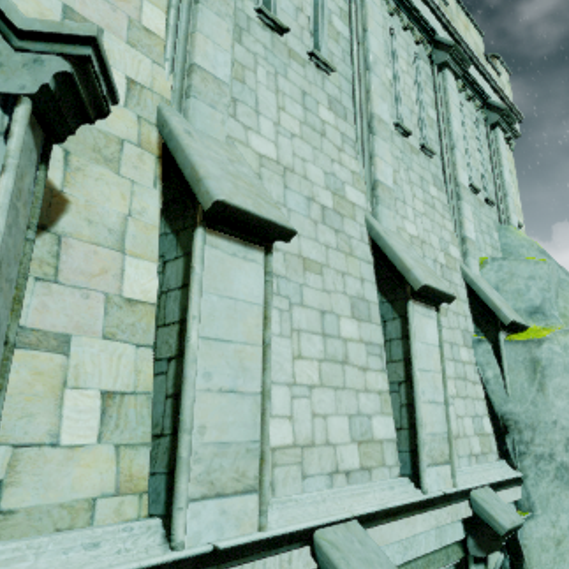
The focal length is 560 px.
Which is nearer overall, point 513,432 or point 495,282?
point 513,432

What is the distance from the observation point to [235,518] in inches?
169

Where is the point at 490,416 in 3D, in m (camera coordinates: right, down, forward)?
(3.33, 2.07, 9.11)

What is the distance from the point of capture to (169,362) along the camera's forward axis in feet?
14.1

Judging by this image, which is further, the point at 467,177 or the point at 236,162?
the point at 467,177

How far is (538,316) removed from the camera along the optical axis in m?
10.3

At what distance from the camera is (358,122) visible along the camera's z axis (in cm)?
795

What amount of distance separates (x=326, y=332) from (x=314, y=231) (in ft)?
3.76

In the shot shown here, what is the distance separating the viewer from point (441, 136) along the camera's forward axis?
34.8 ft

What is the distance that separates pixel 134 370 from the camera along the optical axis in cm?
428

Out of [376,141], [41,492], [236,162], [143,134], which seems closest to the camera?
[41,492]

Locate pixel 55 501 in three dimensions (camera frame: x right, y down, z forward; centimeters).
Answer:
(-129, 121, 369)

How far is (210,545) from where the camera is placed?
13.3 feet

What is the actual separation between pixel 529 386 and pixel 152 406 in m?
6.78

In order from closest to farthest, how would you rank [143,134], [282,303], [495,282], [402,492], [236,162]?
[143,134] → [236,162] → [282,303] → [402,492] → [495,282]

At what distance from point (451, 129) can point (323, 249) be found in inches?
227

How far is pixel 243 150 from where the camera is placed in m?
5.80

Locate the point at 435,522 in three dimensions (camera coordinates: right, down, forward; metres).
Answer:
(1.70, 2.56, 6.50)

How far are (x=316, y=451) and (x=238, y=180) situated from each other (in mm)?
2644

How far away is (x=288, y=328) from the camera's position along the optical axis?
5.68 m

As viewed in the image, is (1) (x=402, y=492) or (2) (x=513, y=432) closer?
(1) (x=402, y=492)

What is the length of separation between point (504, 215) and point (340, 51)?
668 centimetres

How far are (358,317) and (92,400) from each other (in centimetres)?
349
